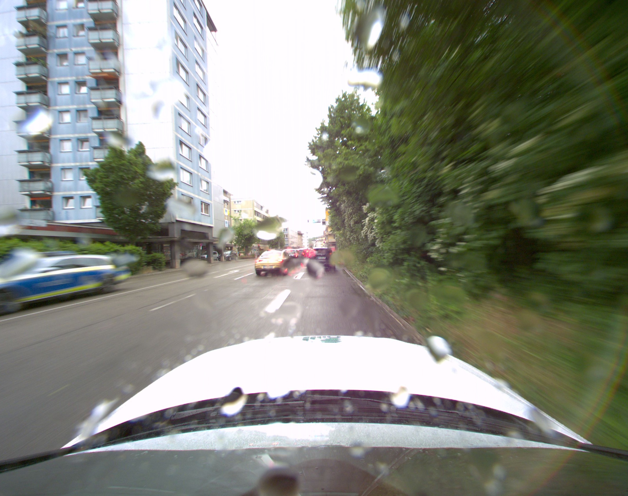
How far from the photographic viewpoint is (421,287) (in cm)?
448

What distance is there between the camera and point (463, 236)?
340 centimetres

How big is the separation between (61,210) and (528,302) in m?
34.4

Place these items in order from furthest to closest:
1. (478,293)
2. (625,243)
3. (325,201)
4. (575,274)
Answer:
(325,201) > (478,293) > (575,274) > (625,243)

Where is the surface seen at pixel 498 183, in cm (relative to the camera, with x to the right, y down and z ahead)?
(204, -70, 266)

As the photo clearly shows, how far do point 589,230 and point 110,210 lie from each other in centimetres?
2299

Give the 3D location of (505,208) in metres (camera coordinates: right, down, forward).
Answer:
(2.28, -0.46, 2.86)

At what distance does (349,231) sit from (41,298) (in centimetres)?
1272

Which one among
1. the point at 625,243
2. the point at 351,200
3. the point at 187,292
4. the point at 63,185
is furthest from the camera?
the point at 63,185

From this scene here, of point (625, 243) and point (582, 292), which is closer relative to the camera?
point (625, 243)

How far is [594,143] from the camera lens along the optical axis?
1.98 m

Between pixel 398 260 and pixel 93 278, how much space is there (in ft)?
33.8

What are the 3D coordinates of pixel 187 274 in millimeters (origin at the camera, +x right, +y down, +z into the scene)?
(-9031, 1872, 16219)

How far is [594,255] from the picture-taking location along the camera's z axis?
6.30 feet

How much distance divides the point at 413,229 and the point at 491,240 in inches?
77.5

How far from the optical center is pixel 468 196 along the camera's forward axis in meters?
3.28

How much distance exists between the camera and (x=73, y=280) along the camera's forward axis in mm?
7679

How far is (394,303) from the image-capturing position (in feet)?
17.8

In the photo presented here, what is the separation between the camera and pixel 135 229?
1901cm

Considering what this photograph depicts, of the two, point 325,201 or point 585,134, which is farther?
point 325,201

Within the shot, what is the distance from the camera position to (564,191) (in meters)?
1.85

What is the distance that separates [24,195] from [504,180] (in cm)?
3630

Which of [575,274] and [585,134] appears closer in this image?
[585,134]
